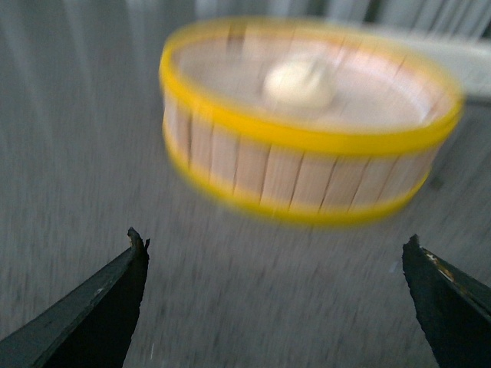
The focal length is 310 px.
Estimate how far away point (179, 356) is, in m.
0.13
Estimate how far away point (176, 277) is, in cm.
15.6
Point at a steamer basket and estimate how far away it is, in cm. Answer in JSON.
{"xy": [348, 162], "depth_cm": 15.5}
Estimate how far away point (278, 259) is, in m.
0.17
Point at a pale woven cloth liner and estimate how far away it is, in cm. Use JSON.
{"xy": [382, 97], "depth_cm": 28.3}
